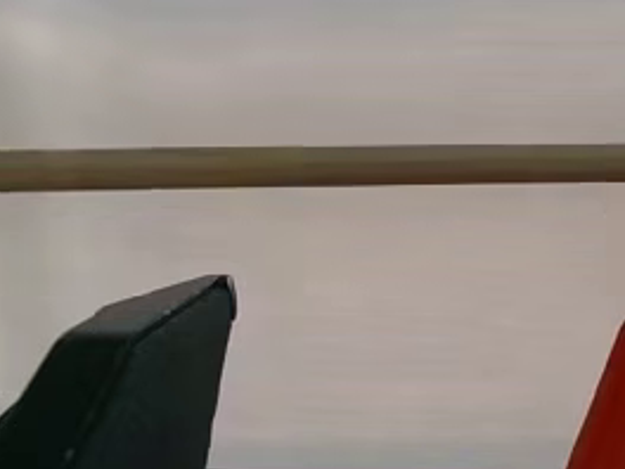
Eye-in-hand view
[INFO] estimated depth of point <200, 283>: 11 centimeters.
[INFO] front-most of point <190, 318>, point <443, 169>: Point <190, 318>.
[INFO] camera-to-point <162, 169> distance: 65 centimeters.
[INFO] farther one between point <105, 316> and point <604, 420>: Point <604, 420>.
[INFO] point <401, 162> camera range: 66 centimeters.
